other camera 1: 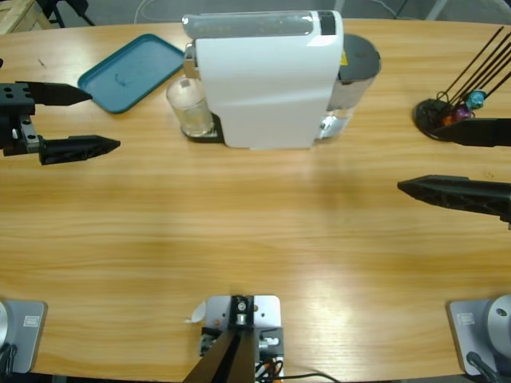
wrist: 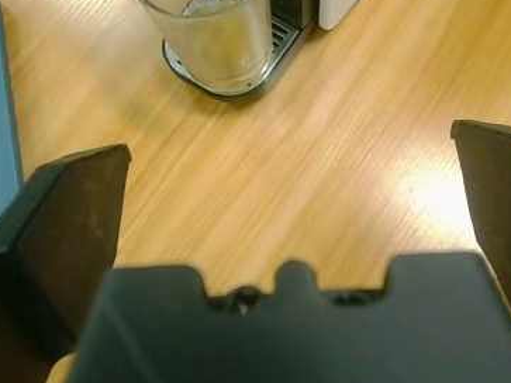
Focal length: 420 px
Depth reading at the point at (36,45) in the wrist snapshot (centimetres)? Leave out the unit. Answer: 34.3
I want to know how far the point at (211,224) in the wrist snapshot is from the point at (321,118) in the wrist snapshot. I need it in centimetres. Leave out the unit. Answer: 10.9
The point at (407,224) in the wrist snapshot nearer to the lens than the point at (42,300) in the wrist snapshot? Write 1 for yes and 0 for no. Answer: 0
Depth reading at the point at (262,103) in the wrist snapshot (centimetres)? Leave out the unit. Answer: 30.9
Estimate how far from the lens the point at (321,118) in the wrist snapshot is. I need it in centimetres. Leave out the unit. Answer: 30.1
